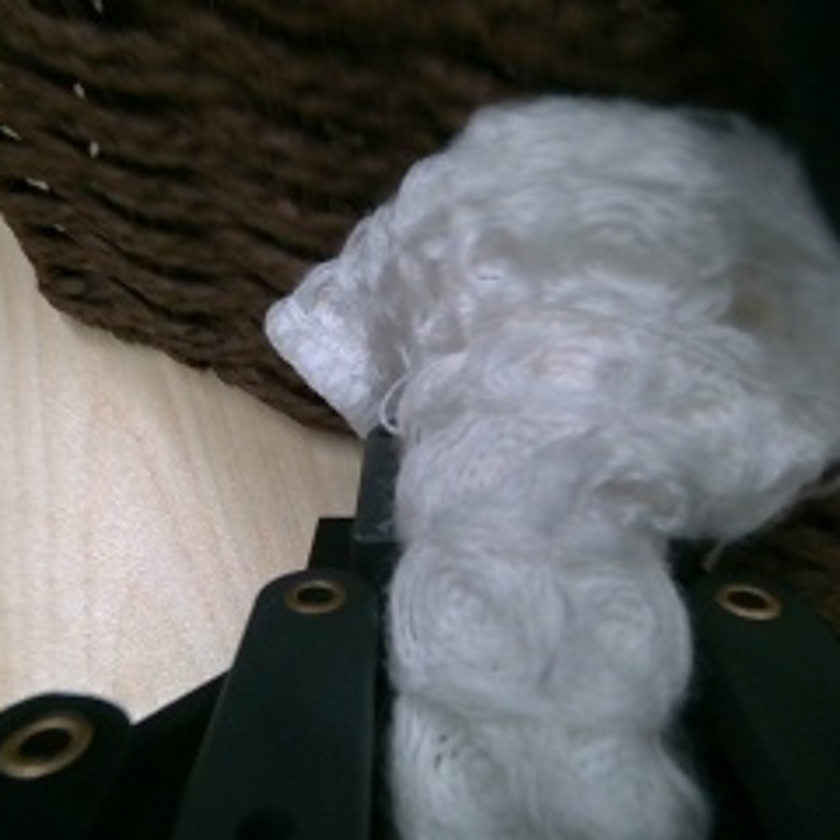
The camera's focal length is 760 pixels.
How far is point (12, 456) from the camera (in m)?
0.144
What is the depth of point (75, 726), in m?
0.061
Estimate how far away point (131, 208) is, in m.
0.115
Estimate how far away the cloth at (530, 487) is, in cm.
6.2
